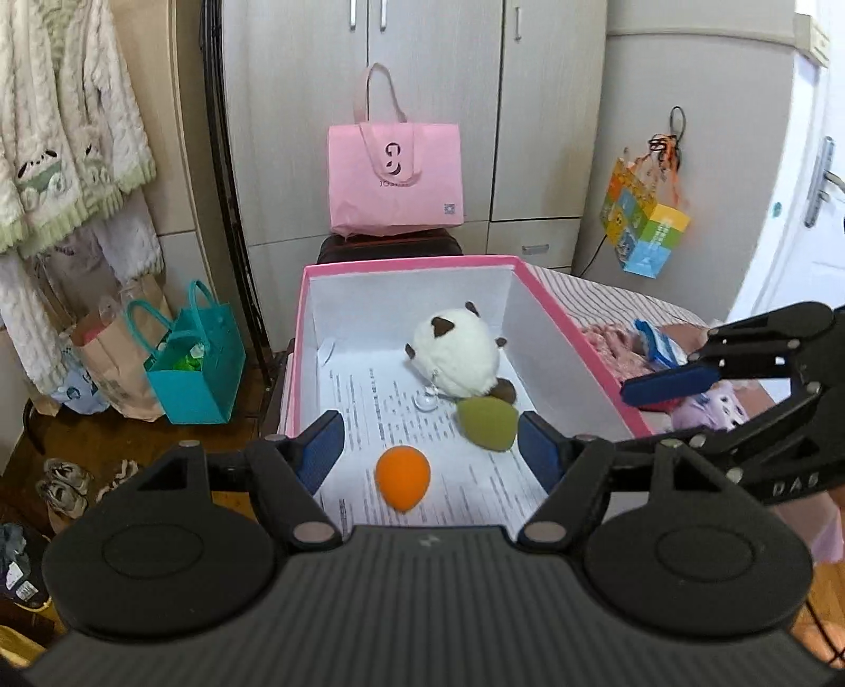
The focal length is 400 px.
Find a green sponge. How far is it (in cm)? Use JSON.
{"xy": [488, 420], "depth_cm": 31.0}
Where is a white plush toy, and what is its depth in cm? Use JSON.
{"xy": [453, 349], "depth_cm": 33.5}
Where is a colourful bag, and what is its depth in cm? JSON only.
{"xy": [644, 228], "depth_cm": 77.7}
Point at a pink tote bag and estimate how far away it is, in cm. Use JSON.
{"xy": [394, 177], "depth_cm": 86.8}
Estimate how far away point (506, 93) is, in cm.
91.4
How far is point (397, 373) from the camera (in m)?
0.388
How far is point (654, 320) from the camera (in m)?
0.497
